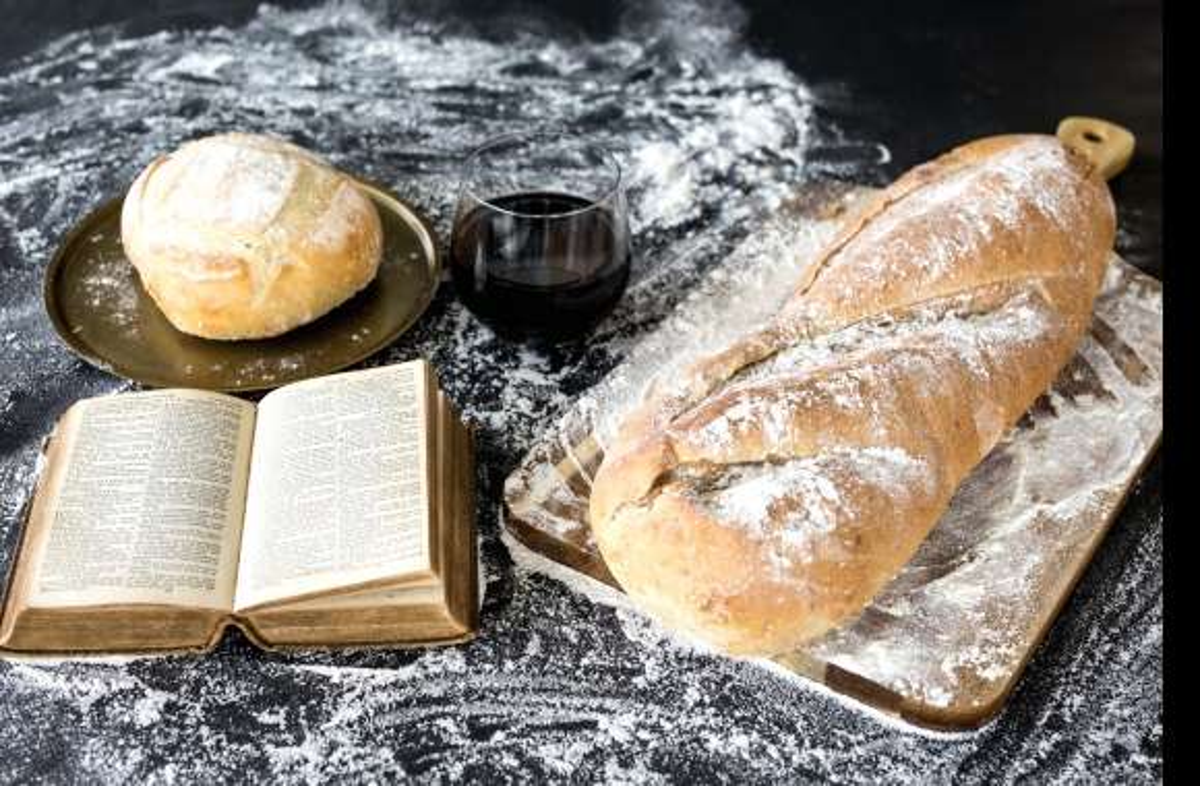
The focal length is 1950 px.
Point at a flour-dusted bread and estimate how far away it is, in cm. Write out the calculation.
Position in the image: (855, 398)
Edge pixels: (648, 609), (1087, 166)
Size in the image = √((1087 - 648)² + (609 - 166)²) = 624 px
Actual size ≈ 32.4 cm
Depth = focal length × actual size / size in the image = 1950 × 32.4 / 624 = 101.2 cm
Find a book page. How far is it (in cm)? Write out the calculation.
Position in the image: (338, 485)
Edge pixels: (284, 598), (394, 367)
Size in the image = √((394 - 284)² + (598 - 367)²) = 256 px
Actual size ≈ 13.2 cm
Depth = focal length × actual size / size in the image = 1950 × 13.2 / 256 = 100.5 cm
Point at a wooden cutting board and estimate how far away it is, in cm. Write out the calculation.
Position in the image: (983, 526)
Edge pixels: (536, 445), (1120, 507)
Size in the image = √((1120 - 536)² + (507 - 445)²) = 587 px
Actual size ≈ 31.8 cm
Depth = focal length × actual size / size in the image = 1950 × 31.8 / 587 = 105.6 cm
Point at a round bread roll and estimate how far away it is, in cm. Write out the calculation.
Position in the image: (249, 236)
Edge pixels: (121, 226), (381, 247)
Size in the image = √((381 - 121)² + (247 - 226)²) = 261 px
Actual size ≈ 14.9 cm
Depth = focal length × actual size / size in the image = 1950 × 14.9 / 261 = 111.3 cm
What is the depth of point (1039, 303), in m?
1.106
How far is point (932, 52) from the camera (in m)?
1.494
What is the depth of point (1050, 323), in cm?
110.1
